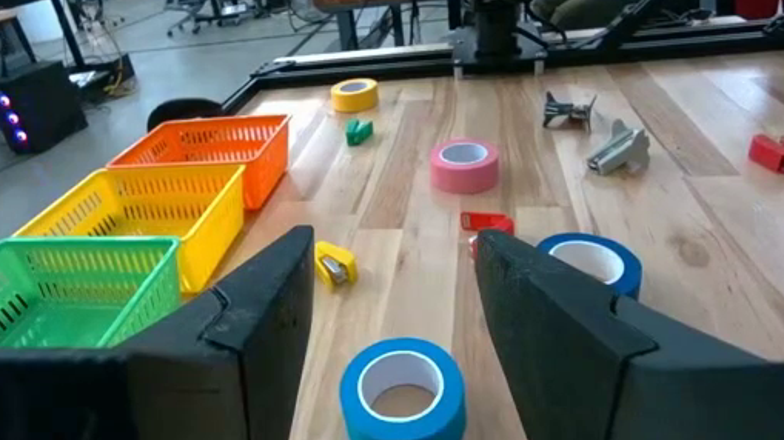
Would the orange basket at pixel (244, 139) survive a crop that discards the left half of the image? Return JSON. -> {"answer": "no"}
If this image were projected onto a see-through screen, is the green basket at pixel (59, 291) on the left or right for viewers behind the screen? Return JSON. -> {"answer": "right"}
